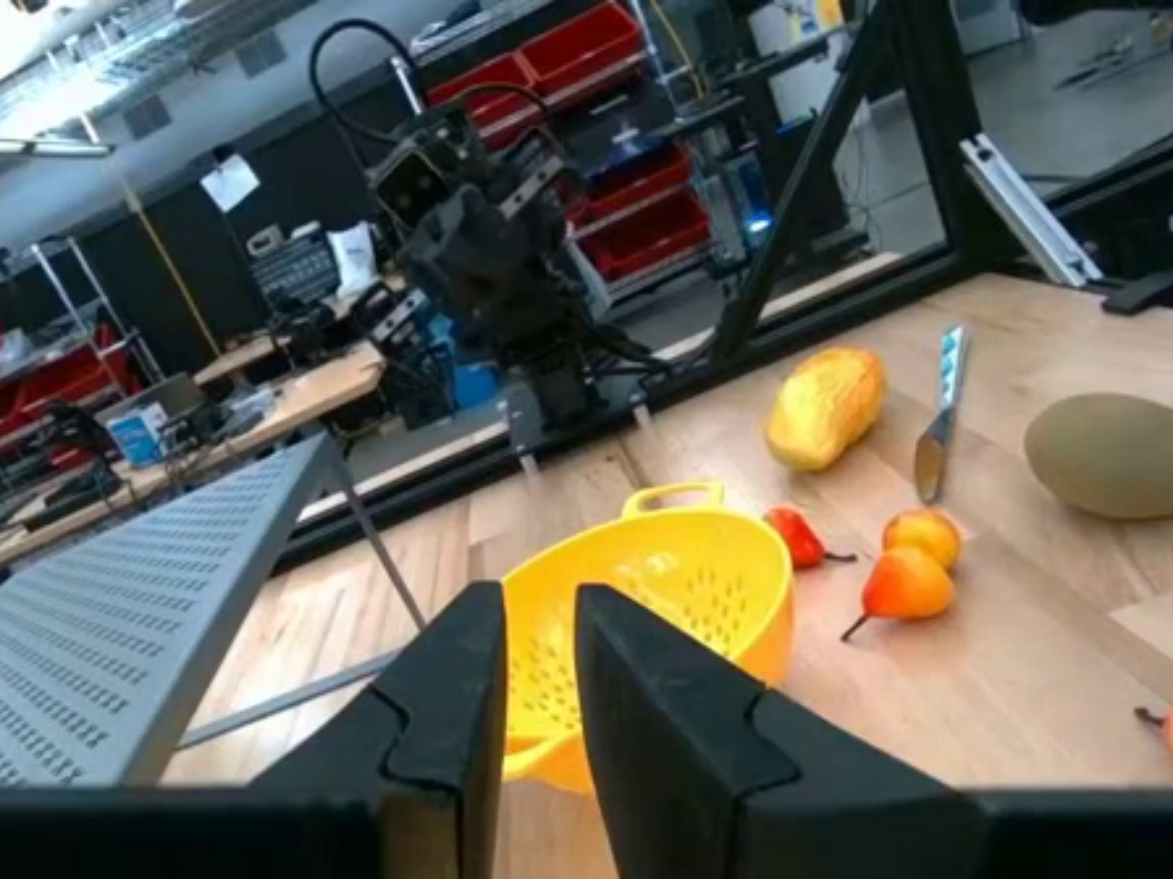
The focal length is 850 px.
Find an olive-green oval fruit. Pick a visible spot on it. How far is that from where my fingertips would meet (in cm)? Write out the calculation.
Where the fingertips would meet: pixel (545, 629), depth ≈ 11.0 cm
Olive-green oval fruit: pixel (1121, 457), depth ≈ 34.6 cm
Forward = object depth - fingertip depth = 34.6 - 11.0 = 23.6 cm
Right of the fingertips ≈ 26.0 cm
Down from the fingertips ≈ -2.8 cm
Total distance = √(forward² + right² + down²) = √(23.6² + 26.0² + (-2.8)²) = 35.2 cm
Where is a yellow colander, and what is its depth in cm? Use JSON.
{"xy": [696, 560], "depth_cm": 38.8}
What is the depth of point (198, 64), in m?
4.499
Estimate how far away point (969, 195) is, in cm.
68.6
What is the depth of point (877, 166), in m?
4.258
